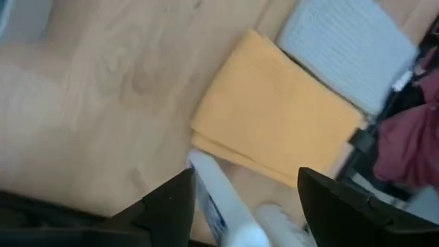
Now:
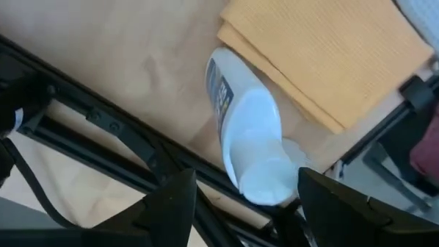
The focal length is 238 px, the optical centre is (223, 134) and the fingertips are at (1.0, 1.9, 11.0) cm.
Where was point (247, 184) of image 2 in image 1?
out of view
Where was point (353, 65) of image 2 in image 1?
[308, 136]
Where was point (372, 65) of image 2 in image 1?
[323, 133]
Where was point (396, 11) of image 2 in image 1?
[332, 94]
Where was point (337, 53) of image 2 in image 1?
[296, 131]
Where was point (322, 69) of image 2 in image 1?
[284, 146]
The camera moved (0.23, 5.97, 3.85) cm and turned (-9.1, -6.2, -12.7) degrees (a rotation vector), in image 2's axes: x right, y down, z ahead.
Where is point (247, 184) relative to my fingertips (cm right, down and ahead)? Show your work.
Match in image 1: out of view, so can't triangulate
Estimated depth ≈ 11.0 cm
Right of the camera = (x - centre x) * depth / focal length = (247 - 223) * 11.0 / 238 = 1.1 cm
Down from the camera = (y - centre y) * depth / focal length = (184 - 134) * 11.0 / 238 = 2.3 cm
Offset = (right, down, depth) - fingertips = (1.1, 2.3, 11.0) - (1.0, 1.9, 11.0) = (0.1, 0.4, 0.0) cm
Between the fingers? yes
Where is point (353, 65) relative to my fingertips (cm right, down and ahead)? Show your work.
Match in image 1: (308, 136)
Lens distortion: small
With the camera's turn undone = (308, 136) rotated by (9.1, 6.2, 12.7) degrees = (340, 120)
Disparity in y = 120 - 65 = 55 px
Pixels from centre = 120 - 134 = -14 px
Depth = (focal length * move down - pixels from centre * move ahead) / disparity = (238 * 5.97 - (-14) * 3.85) / 55 = (1420.86 - (-53.9)) / 55 = 1474.76 / 55 = 26.8 cm
Right of the camera ≈ 14.8 cm
Down from the camera ≈ -7.9 cm
Offset = (right, down, depth) - fingertips = (14.8, -7.9, 26.8) - (1.0, 1.9, 11.0) = (13.8, -9.8, 15.8) cm
Between the fingers? no
